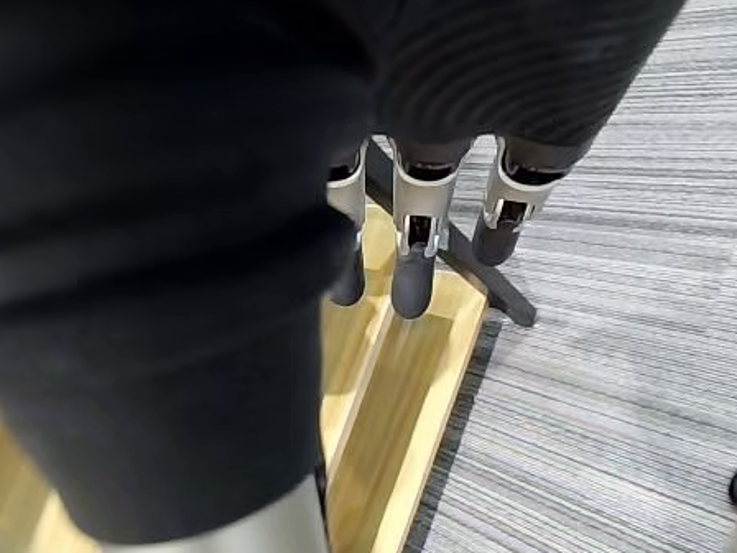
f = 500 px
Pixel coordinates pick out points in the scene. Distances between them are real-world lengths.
distance between the point at (x=417, y=223) and the point at (x=464, y=460)	54 cm
estimated depth of the point at (x=464, y=460)	62 cm
sensor-to-point at (x=171, y=450) distance	5 cm
camera-to-point at (x=402, y=109) distance	8 cm
the point at (x=568, y=433) camera depth	56 cm
